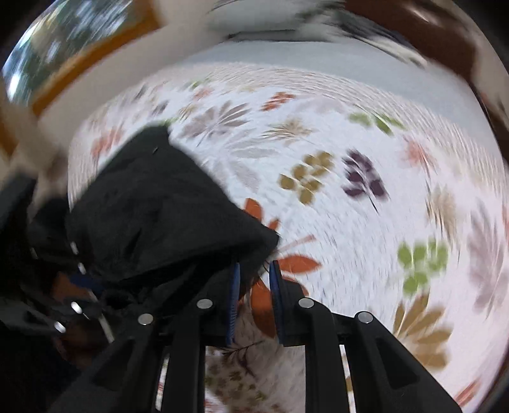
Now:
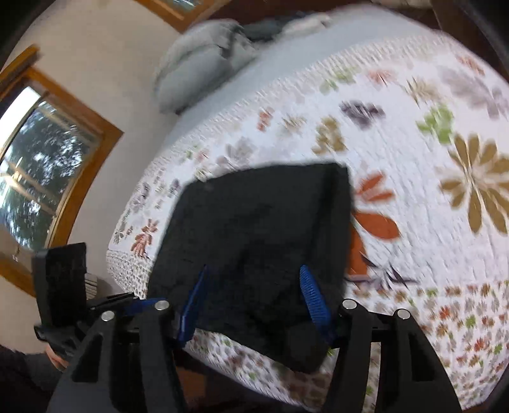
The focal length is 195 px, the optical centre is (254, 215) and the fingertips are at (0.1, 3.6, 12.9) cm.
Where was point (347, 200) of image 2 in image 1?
[257, 263]
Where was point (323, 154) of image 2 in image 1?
[285, 190]
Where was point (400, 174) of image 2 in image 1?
[333, 280]
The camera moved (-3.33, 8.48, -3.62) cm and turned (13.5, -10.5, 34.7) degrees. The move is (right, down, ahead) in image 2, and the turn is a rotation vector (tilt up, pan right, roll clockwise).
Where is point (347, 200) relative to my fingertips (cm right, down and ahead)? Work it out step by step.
Same point in image 1: (257, 263)
Lens distortion: small
Without the rotation = (257, 263) rotated by (-13.5, 10.5, -34.7) degrees = (338, 292)
Shift in y = 292 − 200 = 92 px
Pixels from centre = 292 − 215 = 77 px
Depth = (focal length × move down − pixels from centre × move ahead) / shift = (195 × 8.48 − 77 × (-3.62)) / 92 = (1653.6 − (-278.74)) / 92 = 1932.34 / 92 = 21.0 cm
Right of the camera ≈ 10.9 cm
Down from the camera ≈ -1.7 cm
From the fingertips = (right, down, depth) − fingertips = (10.9, -1.7, 21.0) − (0.1, 3.6, 12.9) = (10.8, -5.3, 8.1) cm
If I closed now, would that point be between the fingertips? no
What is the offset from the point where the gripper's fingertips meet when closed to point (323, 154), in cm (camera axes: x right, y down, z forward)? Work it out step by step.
Same point in image 1: (285, 190)
Lens distortion: too large to triangulate
Depth by eye ≈ 28.6 cm
Right of the camera ≈ 11.0 cm
Down from the camera ≈ -9.8 cm
From the fingertips = (right, down, depth) − fingertips = (11.0, -9.8, 28.6) − (0.1, 3.6, 12.9) = (10.9, -13.4, 15.7) cm
If I closed now, would that point be between the fingertips? no
